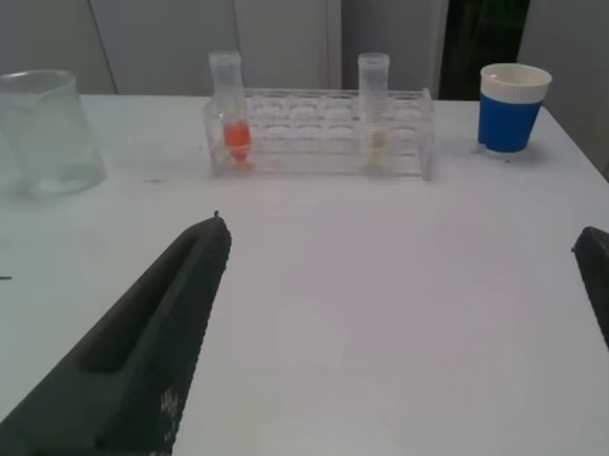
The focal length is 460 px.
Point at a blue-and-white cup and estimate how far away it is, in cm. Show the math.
Pixel: (515, 83)
Endpoints: (512, 152), (517, 63)
Size in pixels = sqrt((517 - 512)^2 + (152 - 63)^2) = 89 px
Real size: about 10.4 cm
Depth = focal length * real size / size in pixels = 460 * 10.4 / 89 = 53.8 cm
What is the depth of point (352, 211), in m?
0.448
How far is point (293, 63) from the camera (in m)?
1.182
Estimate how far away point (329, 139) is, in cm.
49.7
